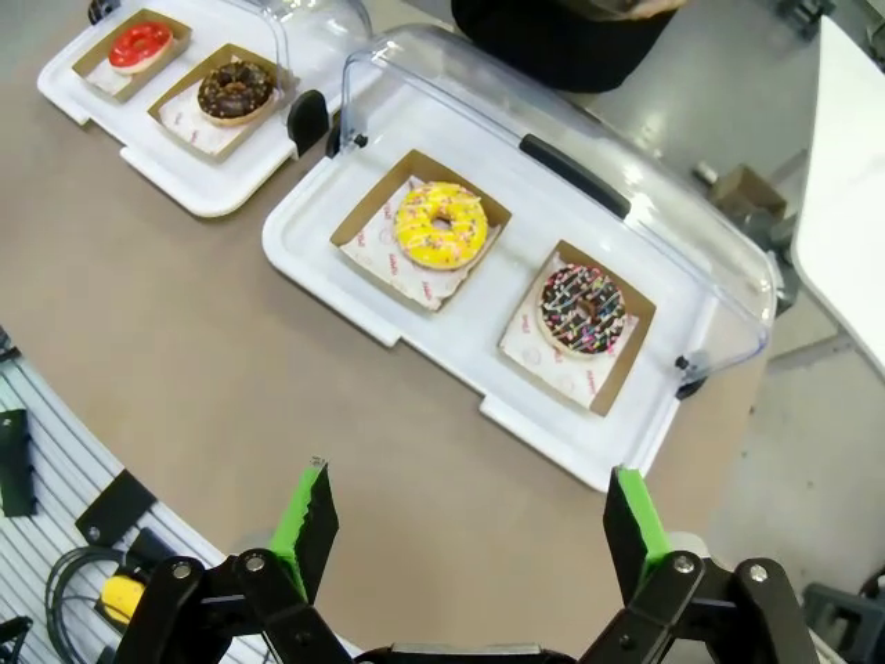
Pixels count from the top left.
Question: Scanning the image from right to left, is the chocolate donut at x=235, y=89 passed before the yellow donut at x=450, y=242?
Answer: No.

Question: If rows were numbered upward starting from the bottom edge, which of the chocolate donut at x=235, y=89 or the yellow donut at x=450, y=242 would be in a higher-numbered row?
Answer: The chocolate donut.

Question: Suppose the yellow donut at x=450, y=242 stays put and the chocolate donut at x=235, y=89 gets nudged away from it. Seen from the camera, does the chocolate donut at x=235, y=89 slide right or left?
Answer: Left.

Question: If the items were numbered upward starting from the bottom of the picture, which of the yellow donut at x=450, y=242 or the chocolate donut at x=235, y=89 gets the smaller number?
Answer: The yellow donut.

